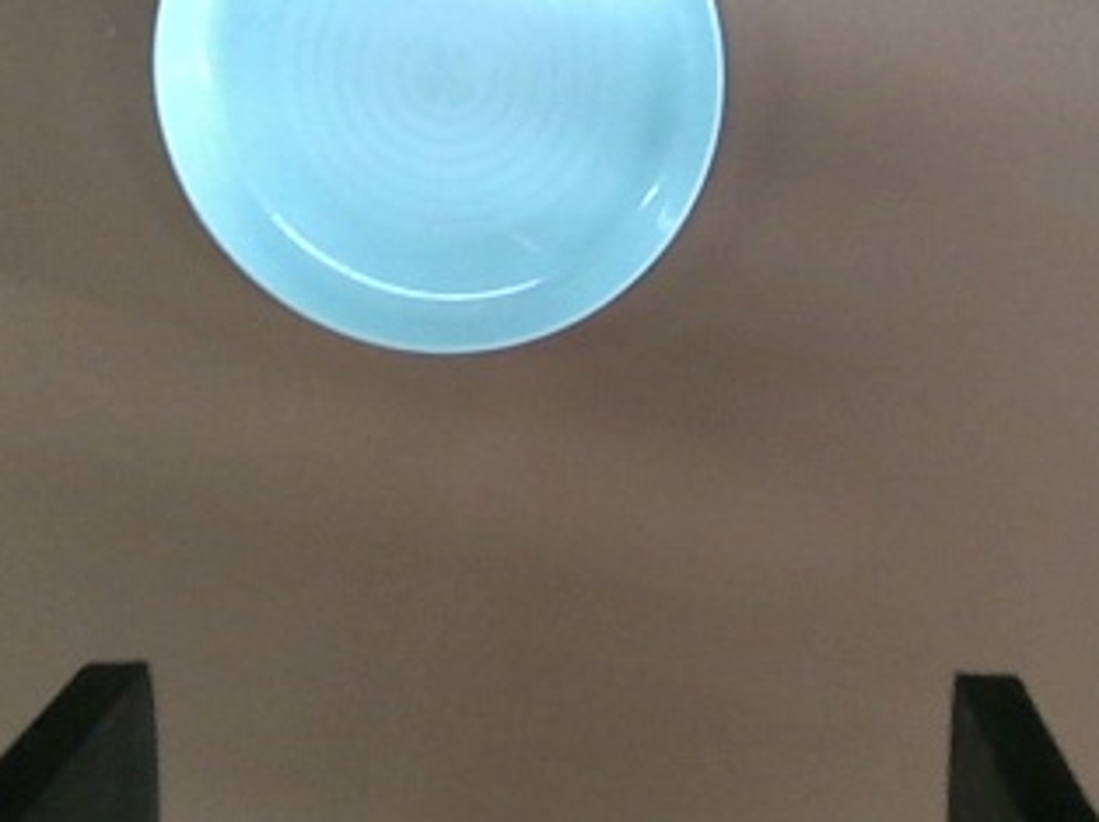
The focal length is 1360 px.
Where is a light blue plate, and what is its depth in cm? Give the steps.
Pixel: (442, 54)
Opposite edges: (155, 69), (722, 69)
Size in the image = 722 - 155 = 567 px
Actual size ~ 18.7 cm
Depth = focal length * actual size / size in the image = 1360 * 18.7 / 567 = 44.9 cm
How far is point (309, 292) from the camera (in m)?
0.463
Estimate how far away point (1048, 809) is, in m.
0.118
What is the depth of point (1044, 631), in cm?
50.7
